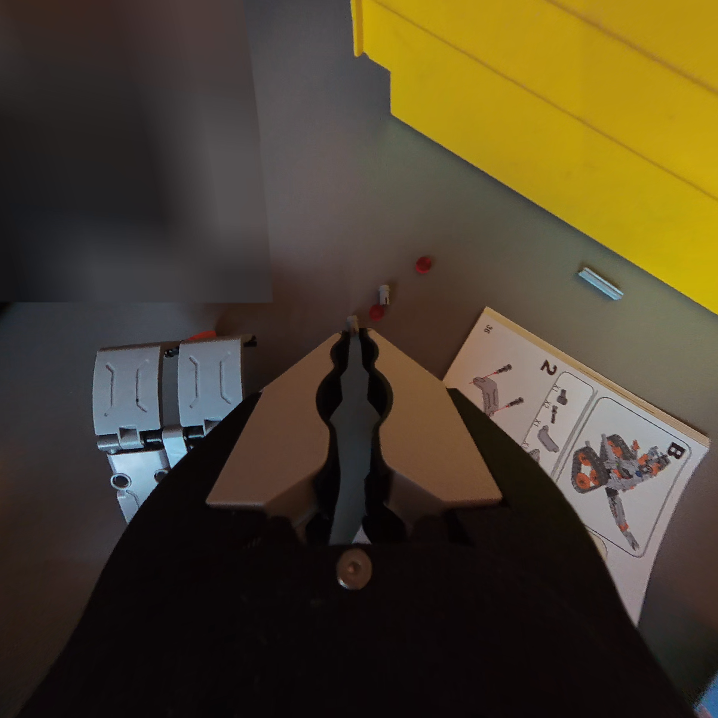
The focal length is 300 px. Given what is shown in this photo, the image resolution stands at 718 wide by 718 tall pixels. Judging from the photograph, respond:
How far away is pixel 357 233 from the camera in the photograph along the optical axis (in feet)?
0.535

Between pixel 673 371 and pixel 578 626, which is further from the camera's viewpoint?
pixel 673 371

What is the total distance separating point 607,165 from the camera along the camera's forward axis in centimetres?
12.1

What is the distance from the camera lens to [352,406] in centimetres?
15.3

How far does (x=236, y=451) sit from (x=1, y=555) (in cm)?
17.2

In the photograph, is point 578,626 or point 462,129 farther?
point 462,129

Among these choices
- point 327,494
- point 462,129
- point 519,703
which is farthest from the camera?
point 462,129

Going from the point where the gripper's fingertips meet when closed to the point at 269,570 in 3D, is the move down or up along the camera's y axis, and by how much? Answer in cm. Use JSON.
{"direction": "down", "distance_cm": 4.8}

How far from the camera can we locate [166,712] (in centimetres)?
3.7

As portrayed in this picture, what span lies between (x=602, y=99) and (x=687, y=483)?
172 millimetres

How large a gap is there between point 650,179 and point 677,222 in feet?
0.079

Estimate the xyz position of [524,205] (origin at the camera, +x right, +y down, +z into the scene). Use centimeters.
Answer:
(9.0, -8.4, 16.4)

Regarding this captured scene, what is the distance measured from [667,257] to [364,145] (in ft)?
0.530

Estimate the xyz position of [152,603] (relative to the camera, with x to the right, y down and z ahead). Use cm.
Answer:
(-3.2, 3.8, 4.6)

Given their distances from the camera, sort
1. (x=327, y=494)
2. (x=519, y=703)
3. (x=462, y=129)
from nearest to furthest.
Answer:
(x=519, y=703), (x=327, y=494), (x=462, y=129)

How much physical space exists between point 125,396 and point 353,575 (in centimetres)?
10.9

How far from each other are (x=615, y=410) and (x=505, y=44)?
0.162m

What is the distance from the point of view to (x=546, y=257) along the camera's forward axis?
161mm

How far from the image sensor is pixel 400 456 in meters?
0.074

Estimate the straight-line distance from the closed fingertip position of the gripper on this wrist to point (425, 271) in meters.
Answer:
0.049

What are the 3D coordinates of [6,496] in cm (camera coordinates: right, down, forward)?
(-17.4, 6.8, 14.8)

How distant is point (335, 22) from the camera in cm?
17.8

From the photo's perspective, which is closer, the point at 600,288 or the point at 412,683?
the point at 412,683

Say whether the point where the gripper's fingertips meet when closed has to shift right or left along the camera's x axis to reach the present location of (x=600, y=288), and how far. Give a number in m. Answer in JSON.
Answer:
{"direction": "right", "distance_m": 0.126}

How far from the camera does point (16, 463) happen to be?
15.0cm

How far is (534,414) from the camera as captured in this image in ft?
0.491

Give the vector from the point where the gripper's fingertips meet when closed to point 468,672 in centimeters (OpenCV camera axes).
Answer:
(1.6, 5.5, -11.3)
